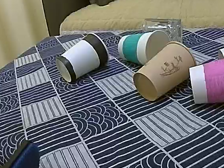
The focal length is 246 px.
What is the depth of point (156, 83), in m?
0.356
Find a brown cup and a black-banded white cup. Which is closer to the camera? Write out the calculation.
Brown cup: at (163, 69), depth ~ 36.6 cm
Black-banded white cup: at (82, 59), depth ~ 46.7 cm
Compare the depths: 36.6 < 46.7
Closer: brown cup
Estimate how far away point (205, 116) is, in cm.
32.8
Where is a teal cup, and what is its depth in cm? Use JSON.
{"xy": [140, 47], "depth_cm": 45.2}
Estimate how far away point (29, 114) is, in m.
0.388
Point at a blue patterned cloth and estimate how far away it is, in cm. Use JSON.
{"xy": [158, 142], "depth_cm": 29.4}
